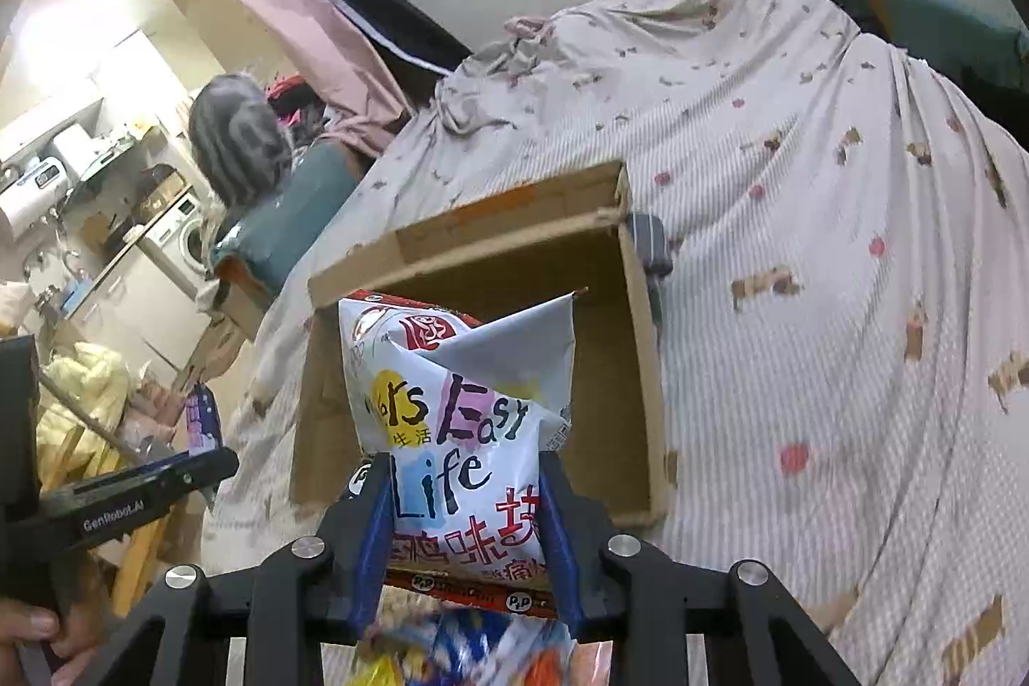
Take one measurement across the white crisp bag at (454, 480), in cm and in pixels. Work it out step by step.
Real span ≈ 7.8 cm
Opposite edges: (453, 577), (456, 313)
Span in the image = √((456 − 453)² + (577 − 313)²) = 264 px
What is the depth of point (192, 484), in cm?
19.3
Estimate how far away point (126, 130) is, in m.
2.075
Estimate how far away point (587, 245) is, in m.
0.282
